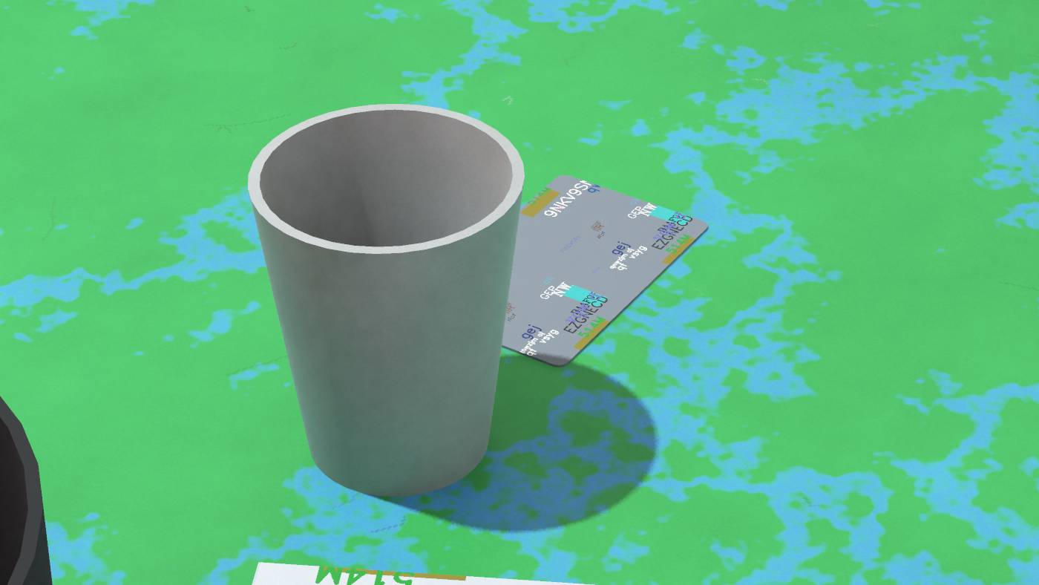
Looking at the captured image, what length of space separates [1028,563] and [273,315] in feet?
0.755

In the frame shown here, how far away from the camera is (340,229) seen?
0.682m

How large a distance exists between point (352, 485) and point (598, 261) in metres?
0.125

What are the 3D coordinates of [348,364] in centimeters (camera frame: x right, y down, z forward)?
(-4.3, 1.8, 64.3)

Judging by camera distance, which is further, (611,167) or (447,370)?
(611,167)

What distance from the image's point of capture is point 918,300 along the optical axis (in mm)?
744

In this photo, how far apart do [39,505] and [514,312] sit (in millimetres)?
239

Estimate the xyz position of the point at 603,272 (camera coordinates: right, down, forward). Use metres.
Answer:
(0.025, -0.006, 0.755)

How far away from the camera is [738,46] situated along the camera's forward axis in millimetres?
866

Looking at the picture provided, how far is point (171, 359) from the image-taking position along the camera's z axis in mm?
724

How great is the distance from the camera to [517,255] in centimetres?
76.3

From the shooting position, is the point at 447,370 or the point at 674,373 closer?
the point at 447,370

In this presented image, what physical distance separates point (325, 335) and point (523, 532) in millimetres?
75

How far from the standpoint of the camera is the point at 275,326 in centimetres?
73.6

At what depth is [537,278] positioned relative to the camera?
75.3 centimetres

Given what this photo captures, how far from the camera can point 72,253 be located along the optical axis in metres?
0.768
